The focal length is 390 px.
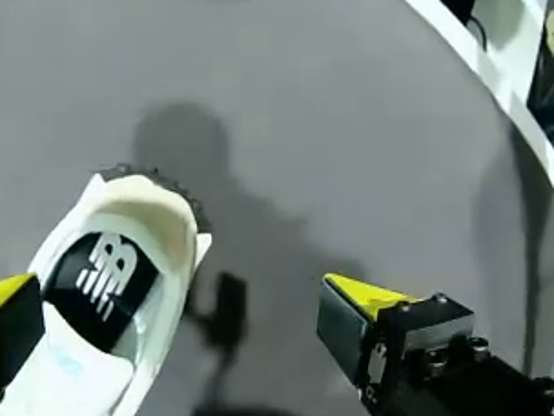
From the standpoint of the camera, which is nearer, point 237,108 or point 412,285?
point 237,108

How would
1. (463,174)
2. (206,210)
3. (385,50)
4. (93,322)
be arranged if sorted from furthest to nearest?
1. (463,174)
2. (385,50)
3. (206,210)
4. (93,322)

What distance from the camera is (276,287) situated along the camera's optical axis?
11.47 inches

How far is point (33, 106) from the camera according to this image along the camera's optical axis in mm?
235

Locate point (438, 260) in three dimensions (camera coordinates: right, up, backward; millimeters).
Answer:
(151, -52, -336)

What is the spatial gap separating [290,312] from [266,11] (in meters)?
0.240

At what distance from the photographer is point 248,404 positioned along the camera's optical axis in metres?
0.289

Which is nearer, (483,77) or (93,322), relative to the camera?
(93,322)

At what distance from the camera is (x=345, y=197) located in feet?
1.004

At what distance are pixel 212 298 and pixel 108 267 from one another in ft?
0.281

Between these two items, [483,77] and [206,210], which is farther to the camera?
[483,77]

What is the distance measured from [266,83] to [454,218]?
215mm

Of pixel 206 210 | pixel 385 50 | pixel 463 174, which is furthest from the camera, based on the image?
pixel 463 174

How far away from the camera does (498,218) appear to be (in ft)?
1.186

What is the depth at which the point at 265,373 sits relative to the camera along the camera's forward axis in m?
0.292

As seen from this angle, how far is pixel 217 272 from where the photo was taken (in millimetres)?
278

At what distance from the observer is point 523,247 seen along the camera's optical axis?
37.8 cm

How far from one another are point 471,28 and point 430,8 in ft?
1.303

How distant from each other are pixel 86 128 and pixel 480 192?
14.20 inches

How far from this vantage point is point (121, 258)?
0.725 ft

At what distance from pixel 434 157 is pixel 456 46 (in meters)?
0.124

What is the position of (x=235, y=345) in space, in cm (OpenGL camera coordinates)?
(-2.8, -10.7, -28.4)

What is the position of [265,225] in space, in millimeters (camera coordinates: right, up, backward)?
(-9, -13, -287)
